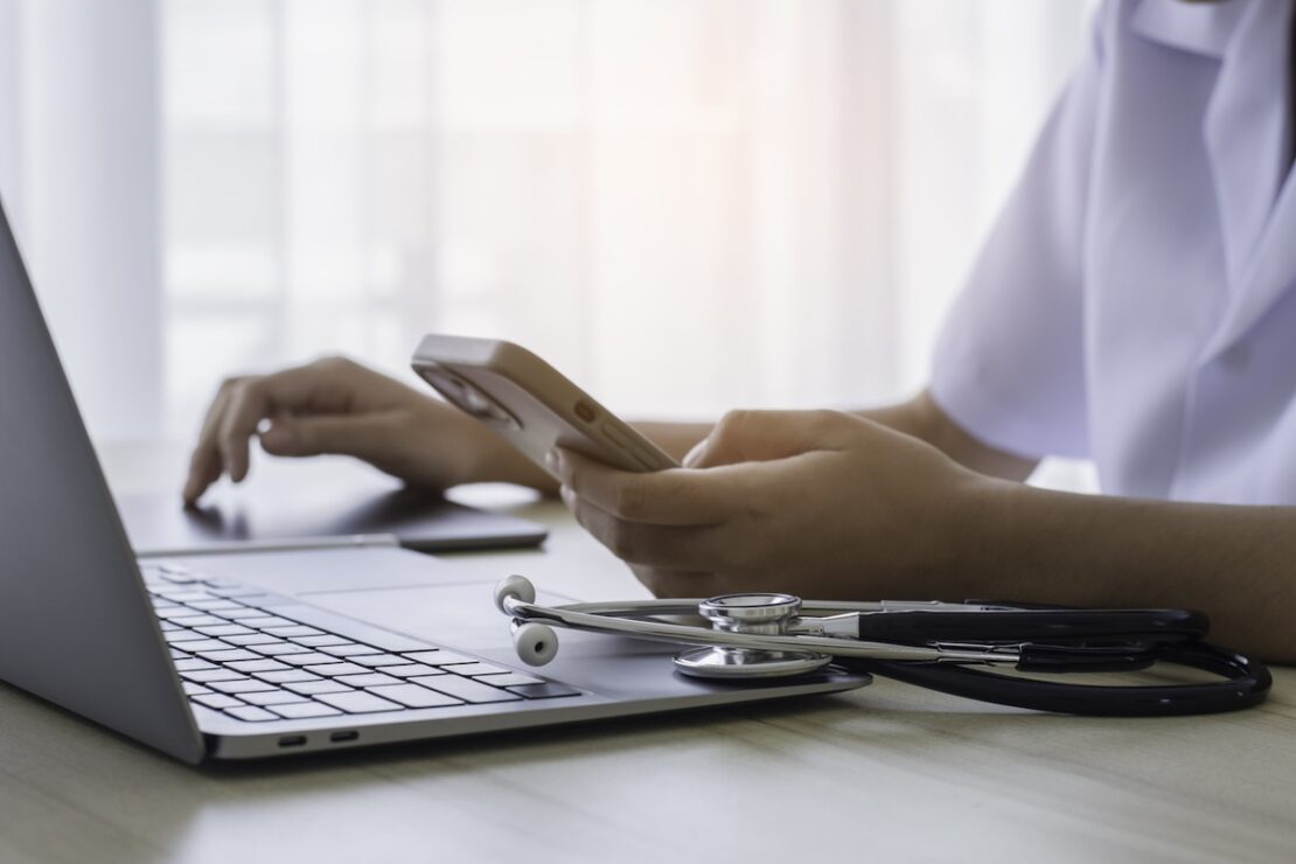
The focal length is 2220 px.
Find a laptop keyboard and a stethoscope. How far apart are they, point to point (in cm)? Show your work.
Laptop keyboard: pixel (311, 660), depth ~ 82.8 cm
Stethoscope: pixel (917, 648), depth ~ 83.7 cm
Offset in the image plane ~ 22.6 cm
Depth offset = 83.7 - 82.8 = 0.9 cm
Total distance = sqrt(offset in the image plane**2 + depth offset**2) = sqrt(22.6**2 + 0.9**2) = 22.6 cm
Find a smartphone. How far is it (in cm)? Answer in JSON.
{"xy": [530, 402], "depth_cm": 94.0}
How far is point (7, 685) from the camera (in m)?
0.84
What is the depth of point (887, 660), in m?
0.84
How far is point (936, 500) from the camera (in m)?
0.99
